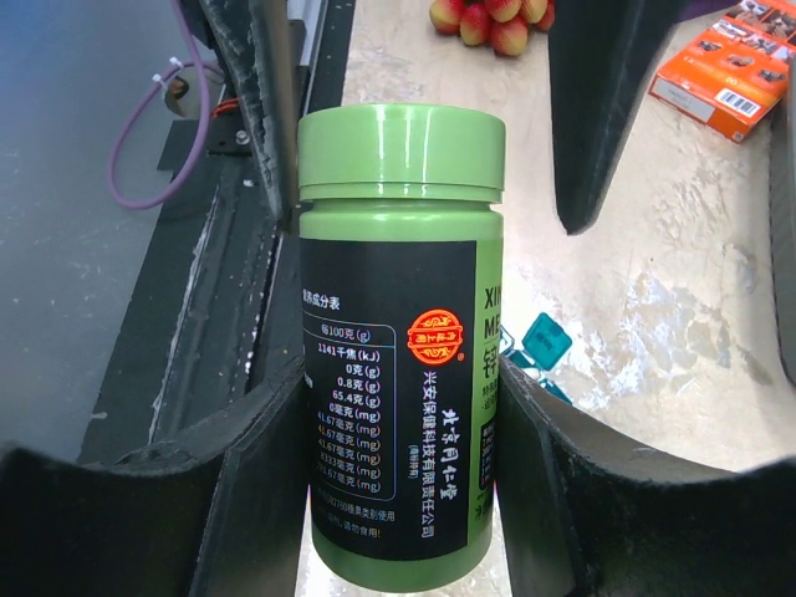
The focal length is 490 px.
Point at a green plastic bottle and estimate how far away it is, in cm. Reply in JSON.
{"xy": [402, 180], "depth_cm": 9.5}
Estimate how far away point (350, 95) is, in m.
0.50
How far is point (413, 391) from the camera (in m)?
0.10
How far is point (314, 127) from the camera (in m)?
0.10
